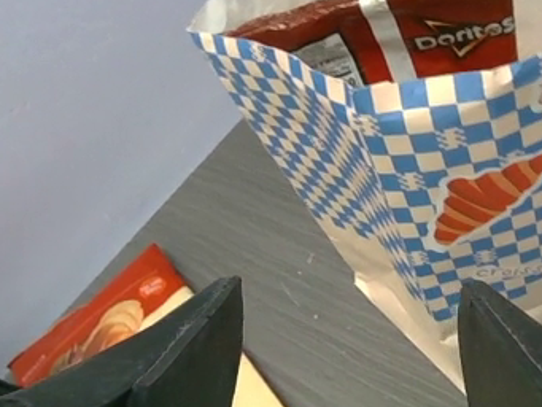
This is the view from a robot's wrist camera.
The z-distance from the camera to pixel (43, 240) is 75.0 cm.
From the viewpoint, pixel (426, 7) is farther than pixel (464, 353) by approximately 20.6 cm.
As far as I can tell, pixel (174, 280) is 63.1 cm from the camera.
In camera coordinates, pixel (515, 325) has a depth of 10.4 cm.
